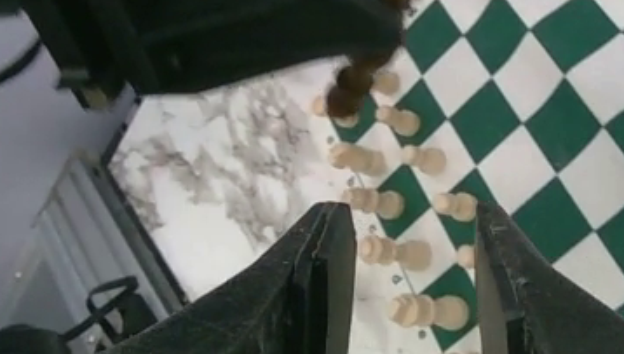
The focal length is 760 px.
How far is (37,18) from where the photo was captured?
0.746 feet

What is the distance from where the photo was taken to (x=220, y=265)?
58.1cm

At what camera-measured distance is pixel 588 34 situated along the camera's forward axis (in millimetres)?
379

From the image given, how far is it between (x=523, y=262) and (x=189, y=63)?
167mm

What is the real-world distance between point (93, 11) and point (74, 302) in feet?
1.74

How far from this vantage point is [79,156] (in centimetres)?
77.1

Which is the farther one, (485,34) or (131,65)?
(485,34)

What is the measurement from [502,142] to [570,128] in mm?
43

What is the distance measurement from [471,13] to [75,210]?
45.5 centimetres

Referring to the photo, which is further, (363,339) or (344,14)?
(363,339)

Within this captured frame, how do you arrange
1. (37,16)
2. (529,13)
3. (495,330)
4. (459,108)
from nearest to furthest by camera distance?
(495,330) → (37,16) → (529,13) → (459,108)

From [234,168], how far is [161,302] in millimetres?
120

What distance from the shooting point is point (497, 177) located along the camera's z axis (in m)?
0.41

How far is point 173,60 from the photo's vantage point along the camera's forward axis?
0.25 m

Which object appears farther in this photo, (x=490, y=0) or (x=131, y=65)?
(x=490, y=0)

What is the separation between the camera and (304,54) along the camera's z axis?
245 mm

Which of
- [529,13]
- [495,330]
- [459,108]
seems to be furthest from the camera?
[459,108]

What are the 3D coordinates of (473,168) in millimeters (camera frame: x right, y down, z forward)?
(91, -5, 421)

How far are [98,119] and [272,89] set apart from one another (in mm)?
261

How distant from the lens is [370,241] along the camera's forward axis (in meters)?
0.42

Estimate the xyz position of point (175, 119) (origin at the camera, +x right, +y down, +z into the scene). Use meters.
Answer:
(-0.112, -0.049, 0.659)

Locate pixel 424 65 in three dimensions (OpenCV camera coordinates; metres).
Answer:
(0.070, -0.069, 0.463)

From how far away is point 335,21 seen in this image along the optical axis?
0.23m
